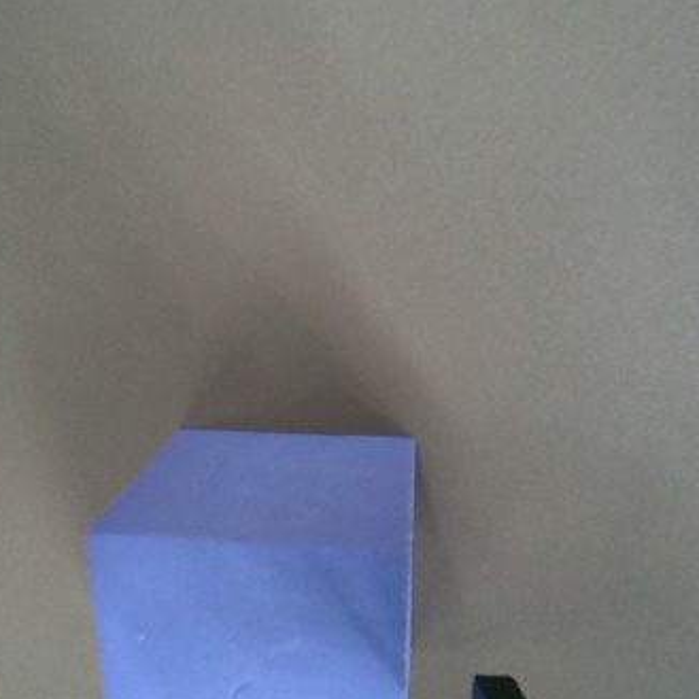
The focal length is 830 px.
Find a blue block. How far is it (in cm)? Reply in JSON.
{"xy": [253, 559], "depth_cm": 14.1}
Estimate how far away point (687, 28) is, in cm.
16.4
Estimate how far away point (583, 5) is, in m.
0.166
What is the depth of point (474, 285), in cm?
18.6
